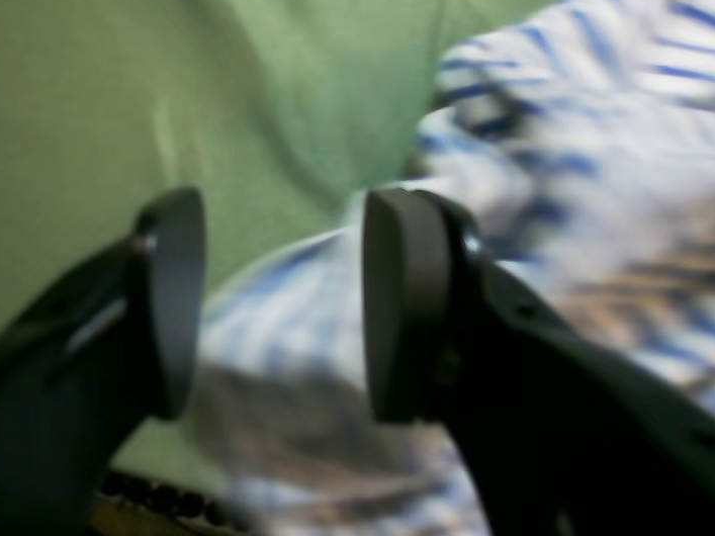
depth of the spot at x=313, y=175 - 236mm.
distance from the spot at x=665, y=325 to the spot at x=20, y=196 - 256mm.
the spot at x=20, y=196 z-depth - 212mm.
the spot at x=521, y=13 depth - 270mm.
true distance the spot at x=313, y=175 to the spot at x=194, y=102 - 61mm.
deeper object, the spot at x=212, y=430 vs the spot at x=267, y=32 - The spot at x=267, y=32.
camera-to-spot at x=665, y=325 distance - 215mm.
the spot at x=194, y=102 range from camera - 233mm.
